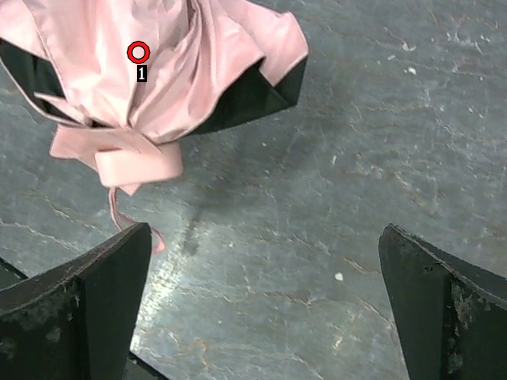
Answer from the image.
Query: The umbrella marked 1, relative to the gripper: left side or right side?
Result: left
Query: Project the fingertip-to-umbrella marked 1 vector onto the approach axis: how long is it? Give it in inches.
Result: around 4.3in
